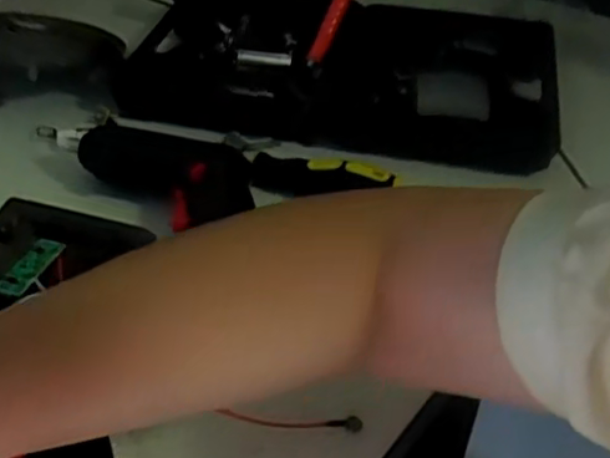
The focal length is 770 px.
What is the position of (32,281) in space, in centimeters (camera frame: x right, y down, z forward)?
(-15.6, 3.0, 43.3)

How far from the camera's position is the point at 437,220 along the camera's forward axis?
0.322 metres

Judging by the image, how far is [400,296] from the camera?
12.41 inches

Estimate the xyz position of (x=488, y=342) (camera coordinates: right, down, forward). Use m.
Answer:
(0.071, 0.045, 0.309)

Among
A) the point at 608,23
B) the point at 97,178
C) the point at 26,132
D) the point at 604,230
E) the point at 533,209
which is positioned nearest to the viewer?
the point at 604,230

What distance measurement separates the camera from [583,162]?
609mm

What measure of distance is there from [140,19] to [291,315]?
0.526 metres

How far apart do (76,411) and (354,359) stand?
0.400ft

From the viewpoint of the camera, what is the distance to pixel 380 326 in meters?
0.320

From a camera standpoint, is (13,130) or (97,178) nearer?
(97,178)

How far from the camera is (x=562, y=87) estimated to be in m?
0.644

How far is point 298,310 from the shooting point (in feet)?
0.975

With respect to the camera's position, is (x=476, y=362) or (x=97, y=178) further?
(x=97, y=178)

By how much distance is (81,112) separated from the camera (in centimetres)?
59.1

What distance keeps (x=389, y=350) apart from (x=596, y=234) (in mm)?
96

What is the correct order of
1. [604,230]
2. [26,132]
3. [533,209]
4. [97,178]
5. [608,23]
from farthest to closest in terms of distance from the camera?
[608,23]
[26,132]
[97,178]
[533,209]
[604,230]

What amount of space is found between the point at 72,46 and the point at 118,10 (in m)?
0.164

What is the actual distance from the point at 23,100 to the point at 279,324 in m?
0.405

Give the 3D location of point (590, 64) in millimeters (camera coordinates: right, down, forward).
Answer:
(238, -138, 675)

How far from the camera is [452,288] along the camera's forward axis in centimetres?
31.1

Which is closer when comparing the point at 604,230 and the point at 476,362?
the point at 604,230

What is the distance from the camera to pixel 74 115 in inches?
23.20

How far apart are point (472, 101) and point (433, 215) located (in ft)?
0.945
